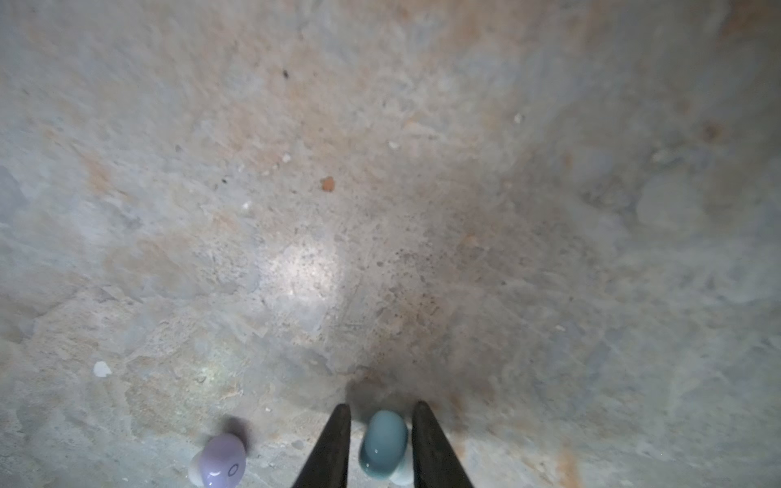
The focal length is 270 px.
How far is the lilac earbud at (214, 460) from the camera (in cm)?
9.9
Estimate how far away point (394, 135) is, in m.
0.066
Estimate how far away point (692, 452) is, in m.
0.087
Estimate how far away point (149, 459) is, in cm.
12.6
